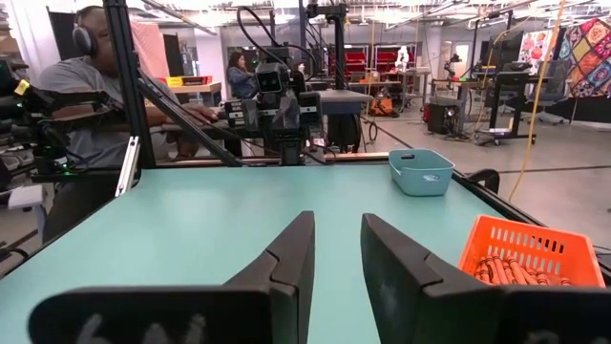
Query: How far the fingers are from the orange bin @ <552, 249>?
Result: 39.1 centimetres
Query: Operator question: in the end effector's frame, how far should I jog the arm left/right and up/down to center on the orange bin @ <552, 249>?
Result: right by 28.1 centimetres, down by 16.0 centimetres
